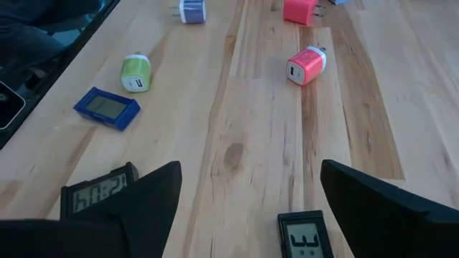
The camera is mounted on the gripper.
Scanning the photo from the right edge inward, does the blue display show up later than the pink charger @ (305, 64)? yes
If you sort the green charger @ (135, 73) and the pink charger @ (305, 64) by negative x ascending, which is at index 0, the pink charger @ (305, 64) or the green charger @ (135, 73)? the pink charger
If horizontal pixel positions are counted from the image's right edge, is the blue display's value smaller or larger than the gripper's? larger
